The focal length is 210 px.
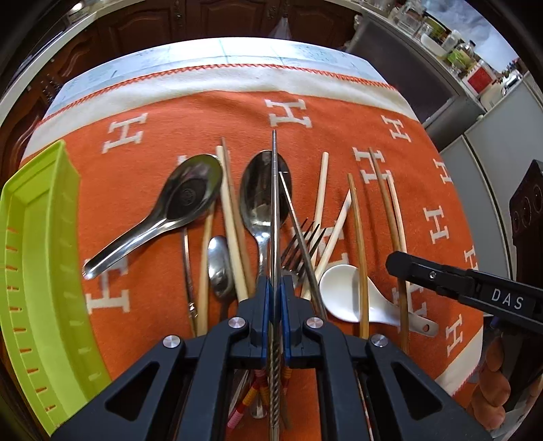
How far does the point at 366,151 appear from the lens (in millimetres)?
206

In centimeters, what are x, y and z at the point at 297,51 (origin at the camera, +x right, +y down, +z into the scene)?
(4.8, -31.8, 26.9)

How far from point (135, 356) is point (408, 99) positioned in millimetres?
896

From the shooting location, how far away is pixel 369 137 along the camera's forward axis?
0.215 meters

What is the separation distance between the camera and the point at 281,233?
157 mm

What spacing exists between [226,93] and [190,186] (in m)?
0.128

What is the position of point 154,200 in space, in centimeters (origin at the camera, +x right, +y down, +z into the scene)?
(-9.2, -2.3, 14.7)

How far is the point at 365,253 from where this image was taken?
0.549 ft

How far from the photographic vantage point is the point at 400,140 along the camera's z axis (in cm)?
23.1

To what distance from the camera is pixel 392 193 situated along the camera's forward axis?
7.52 inches

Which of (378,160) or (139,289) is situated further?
(378,160)

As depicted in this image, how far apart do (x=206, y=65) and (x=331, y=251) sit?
0.275 meters

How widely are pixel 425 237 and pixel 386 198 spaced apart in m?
0.070

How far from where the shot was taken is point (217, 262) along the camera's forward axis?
13.3cm

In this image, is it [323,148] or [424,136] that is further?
[424,136]

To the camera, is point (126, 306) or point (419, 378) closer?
point (419, 378)

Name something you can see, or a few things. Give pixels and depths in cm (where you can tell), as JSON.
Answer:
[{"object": "white ceramic spoon", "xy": [343, 292], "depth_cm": 14.5}, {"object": "fork", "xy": [295, 274]}, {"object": "green tray", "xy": [37, 265]}]

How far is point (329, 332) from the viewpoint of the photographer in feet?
0.237
